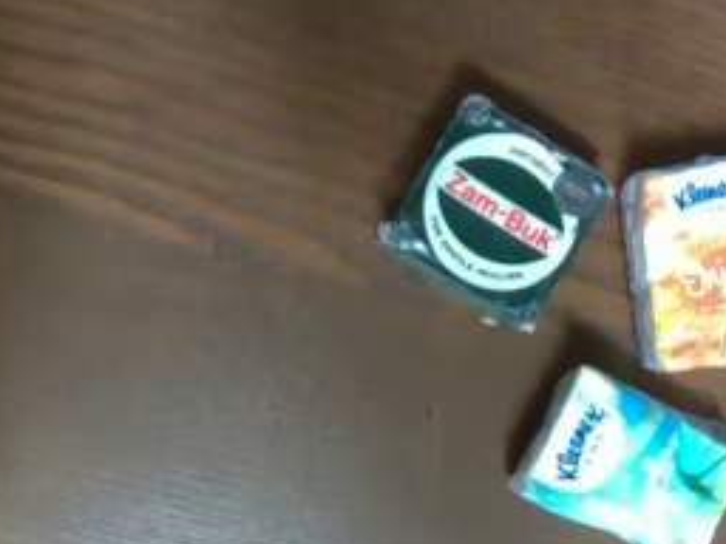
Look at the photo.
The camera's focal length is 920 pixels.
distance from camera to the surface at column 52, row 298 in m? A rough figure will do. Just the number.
0.34

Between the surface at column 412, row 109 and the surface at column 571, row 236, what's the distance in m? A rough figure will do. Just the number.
0.08

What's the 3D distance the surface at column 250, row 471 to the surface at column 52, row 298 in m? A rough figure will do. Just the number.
0.09

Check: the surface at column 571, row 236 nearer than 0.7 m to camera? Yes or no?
yes

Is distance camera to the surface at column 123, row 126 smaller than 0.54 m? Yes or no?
yes

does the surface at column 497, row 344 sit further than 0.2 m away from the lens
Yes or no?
yes

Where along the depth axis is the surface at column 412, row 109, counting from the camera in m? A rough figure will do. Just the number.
0.35

